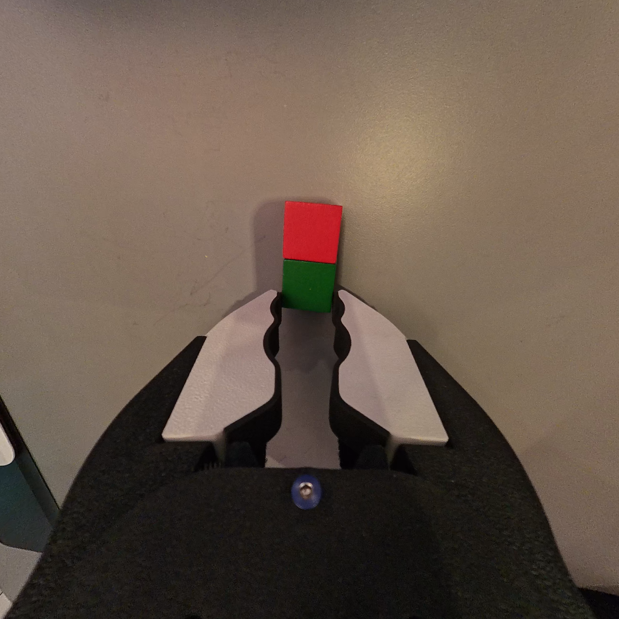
**Question:** What is the distance between the camera and the red cube at <311, 231>?
**Answer:** 0.116 m

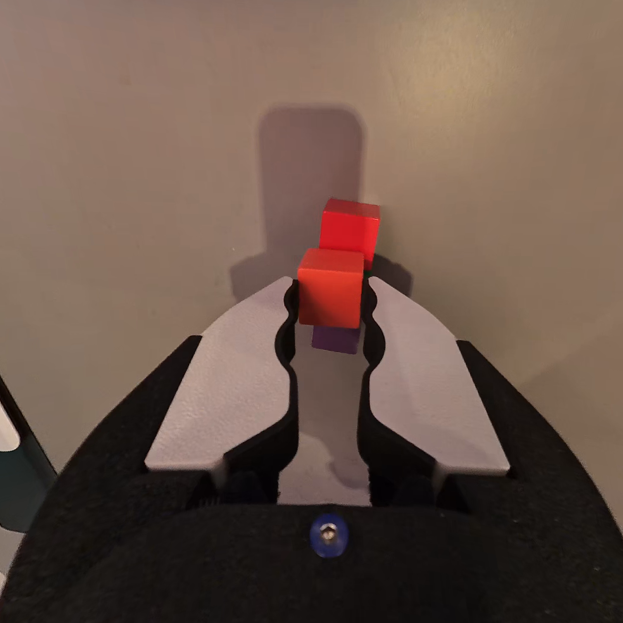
**Question:** What is the distance between the camera and the red cube at <348, 231>?
**Answer:** 0.144 m

